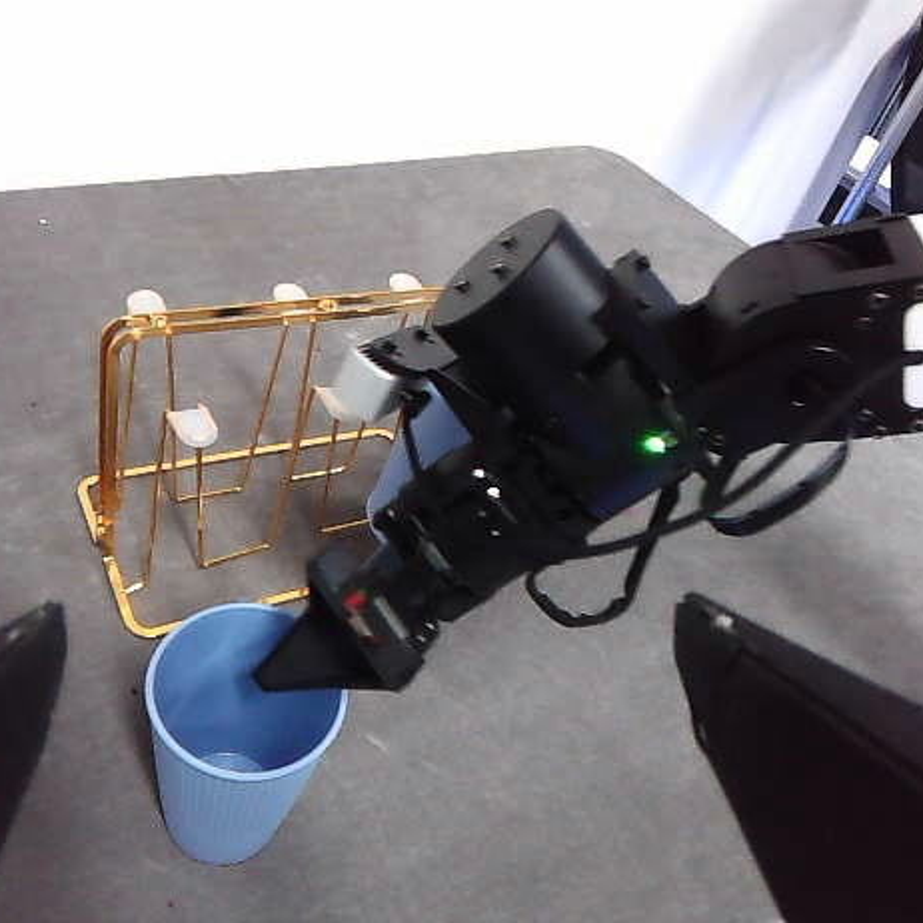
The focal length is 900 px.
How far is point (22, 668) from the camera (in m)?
0.12
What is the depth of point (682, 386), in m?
0.32
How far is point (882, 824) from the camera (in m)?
0.09
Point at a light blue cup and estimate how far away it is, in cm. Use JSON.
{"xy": [240, 748], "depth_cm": 46.3}
